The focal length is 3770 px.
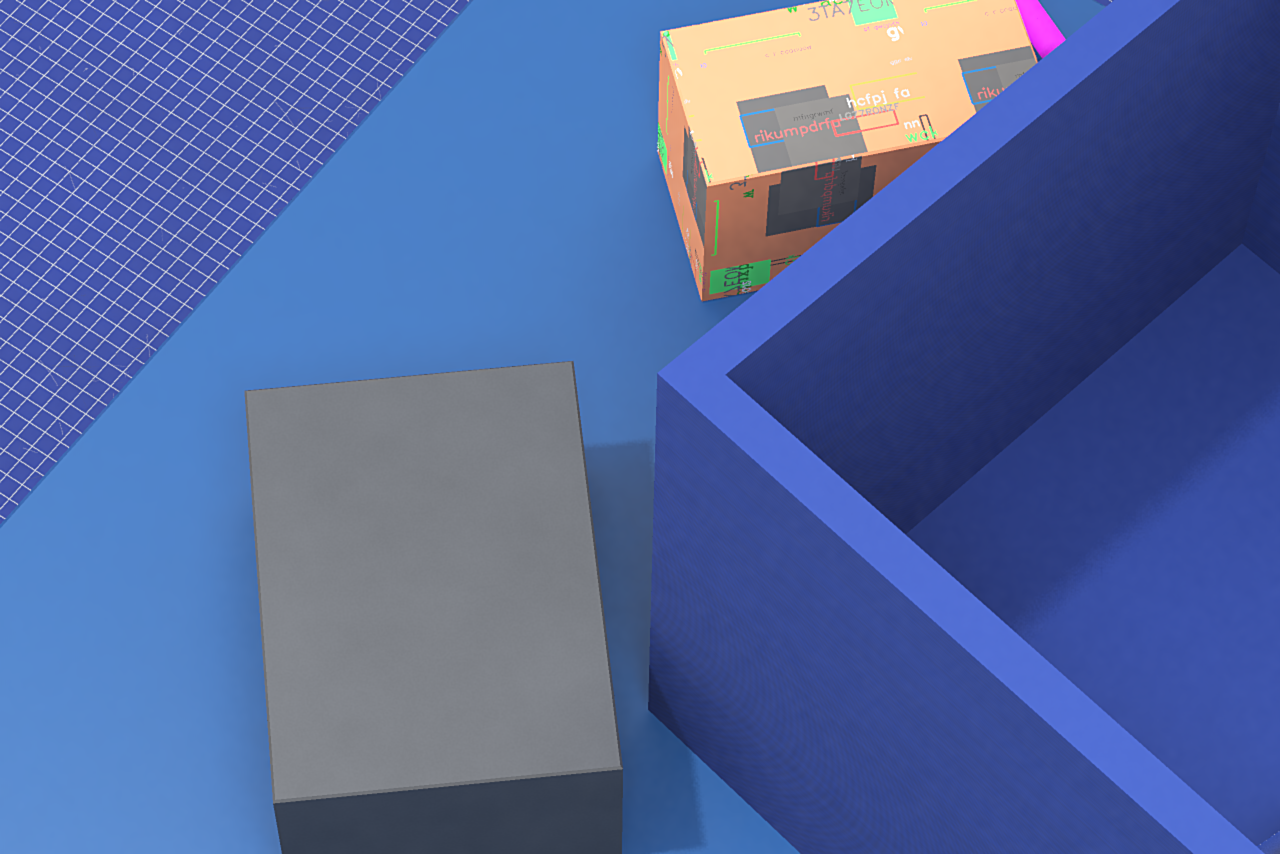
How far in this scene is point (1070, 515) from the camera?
1314 mm

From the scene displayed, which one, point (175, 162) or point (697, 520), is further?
point (175, 162)

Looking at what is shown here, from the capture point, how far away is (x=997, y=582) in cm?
130.0

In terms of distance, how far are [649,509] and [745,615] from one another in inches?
6.60

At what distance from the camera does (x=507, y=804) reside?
1.20m

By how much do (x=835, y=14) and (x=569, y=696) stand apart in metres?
0.28

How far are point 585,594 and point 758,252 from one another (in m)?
0.18

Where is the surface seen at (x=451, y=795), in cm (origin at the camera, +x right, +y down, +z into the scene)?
(-6.0, 11.7, 119.3)

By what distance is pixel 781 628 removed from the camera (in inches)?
44.80

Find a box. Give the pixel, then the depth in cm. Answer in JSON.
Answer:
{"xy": [815, 118], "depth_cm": 130.9}

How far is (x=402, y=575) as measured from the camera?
4.014 ft

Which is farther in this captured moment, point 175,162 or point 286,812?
point 175,162

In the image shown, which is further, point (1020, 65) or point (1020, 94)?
point (1020, 65)

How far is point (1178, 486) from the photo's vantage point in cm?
132.0

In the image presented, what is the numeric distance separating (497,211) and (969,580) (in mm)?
226

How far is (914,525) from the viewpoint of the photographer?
1310mm

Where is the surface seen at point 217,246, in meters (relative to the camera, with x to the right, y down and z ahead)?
(-0.246, -0.105, 2.198)

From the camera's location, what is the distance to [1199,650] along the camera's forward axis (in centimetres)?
128.7
